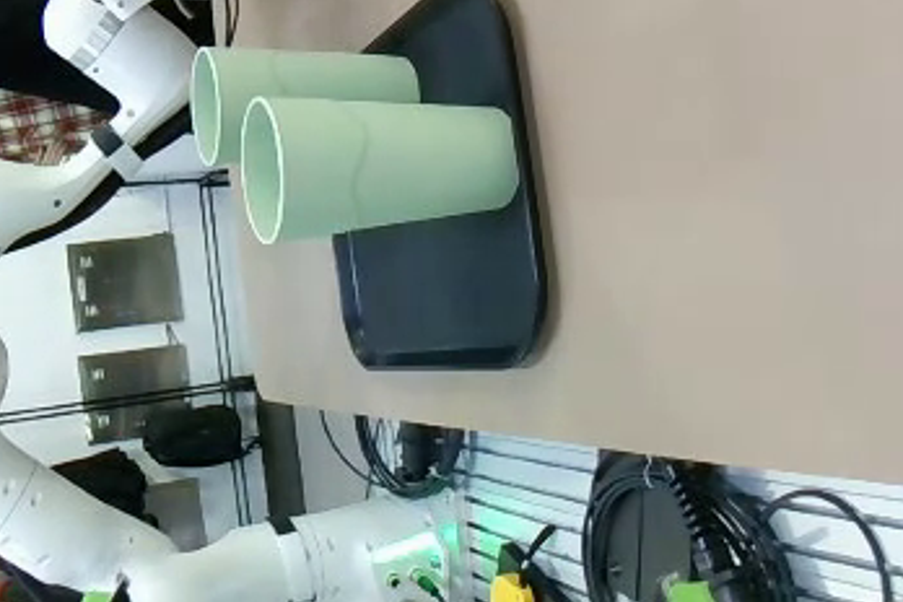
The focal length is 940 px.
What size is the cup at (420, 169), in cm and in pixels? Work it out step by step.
Actual size ≈ 17.1 cm
Endpoints: (242, 169), (517, 169)
Size in the image = 517 - 242 = 275 px
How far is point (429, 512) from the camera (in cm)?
106.8
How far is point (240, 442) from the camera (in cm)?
427.0
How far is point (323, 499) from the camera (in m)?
3.94
